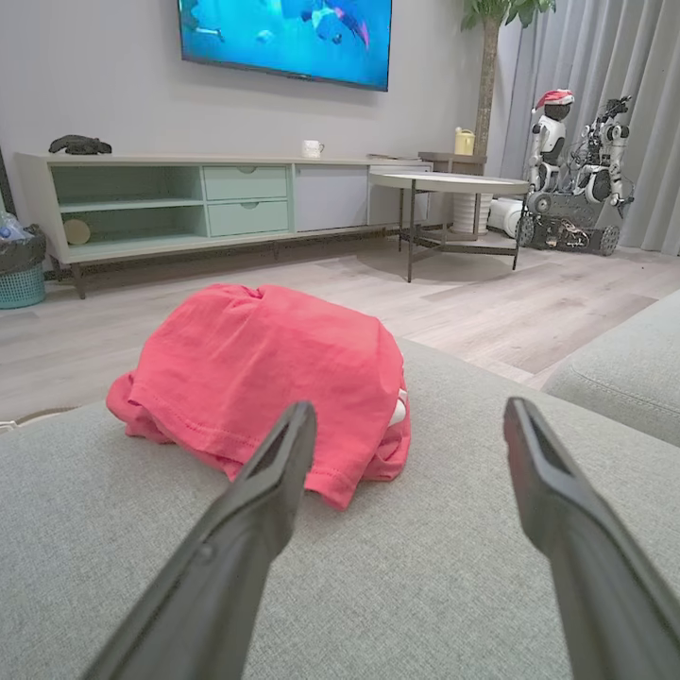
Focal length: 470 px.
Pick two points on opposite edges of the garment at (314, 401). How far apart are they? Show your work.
Actual size ≈ 21.5 cm
Opposite edges: (145, 344), (409, 434)
Size in pixels = √((409 - 145)² + (434 - 344)²) = 279 px
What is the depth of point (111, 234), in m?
1.94
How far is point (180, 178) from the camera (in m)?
2.00
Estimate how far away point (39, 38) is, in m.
1.64
